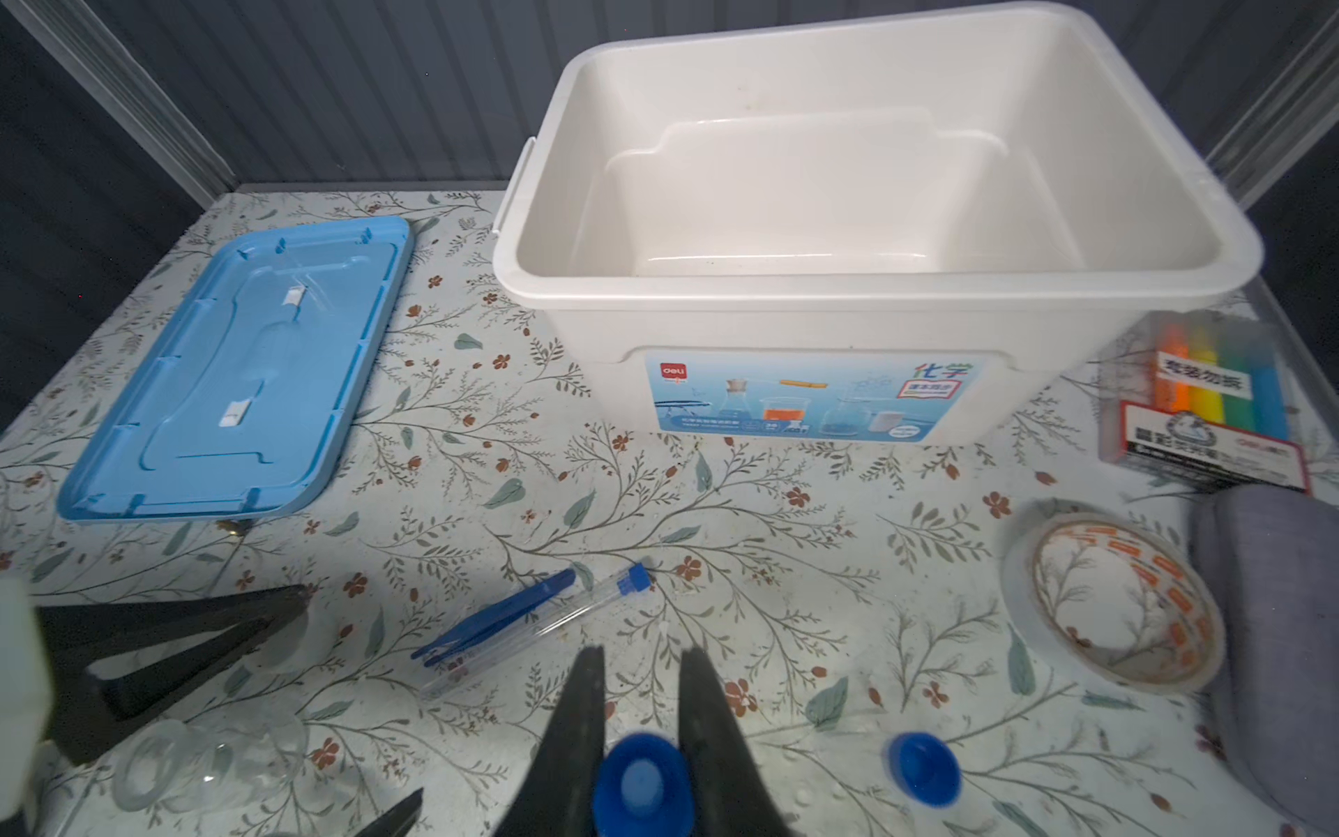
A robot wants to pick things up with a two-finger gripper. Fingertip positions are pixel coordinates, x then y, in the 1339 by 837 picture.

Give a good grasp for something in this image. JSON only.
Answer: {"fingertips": [[487, 597], [504, 645]]}

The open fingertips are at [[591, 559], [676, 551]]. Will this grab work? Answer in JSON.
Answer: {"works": false, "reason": "slips"}

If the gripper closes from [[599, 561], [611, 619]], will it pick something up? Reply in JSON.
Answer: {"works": false, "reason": "misses"}

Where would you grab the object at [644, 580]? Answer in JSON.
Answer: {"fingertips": [[628, 554], [640, 611]]}

